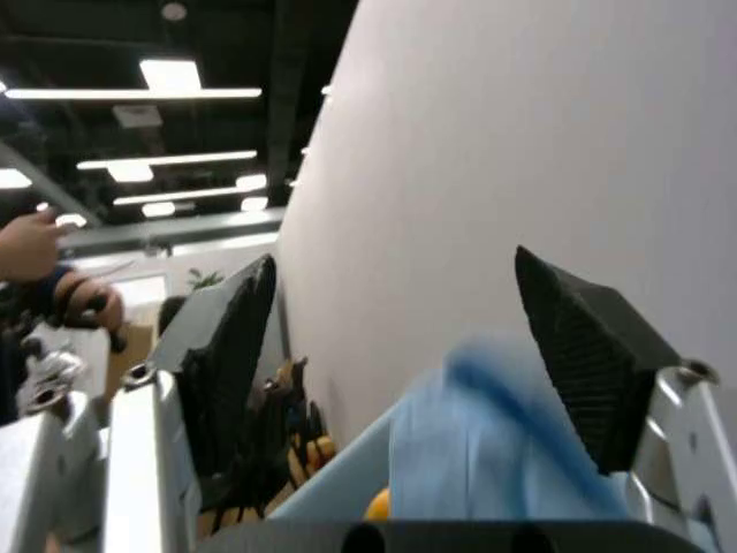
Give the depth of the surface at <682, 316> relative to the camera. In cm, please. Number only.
60.4
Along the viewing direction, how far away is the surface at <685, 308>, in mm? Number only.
598
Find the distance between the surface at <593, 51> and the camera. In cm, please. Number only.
72.2
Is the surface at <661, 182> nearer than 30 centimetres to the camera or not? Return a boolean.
false
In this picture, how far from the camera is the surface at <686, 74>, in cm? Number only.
57.2
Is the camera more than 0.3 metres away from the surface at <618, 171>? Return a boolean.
true
